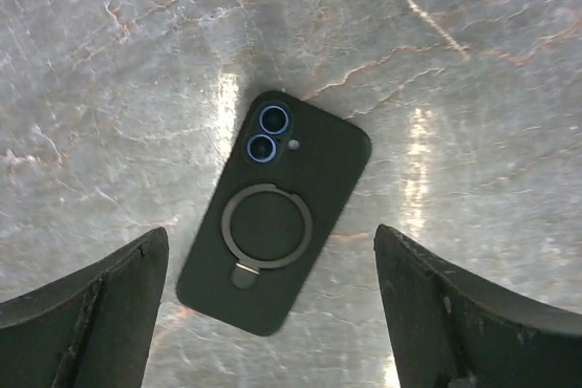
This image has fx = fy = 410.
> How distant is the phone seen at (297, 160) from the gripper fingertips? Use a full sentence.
The gap from the gripper tips to the phone seen at (297, 160) is around 9.6 cm.
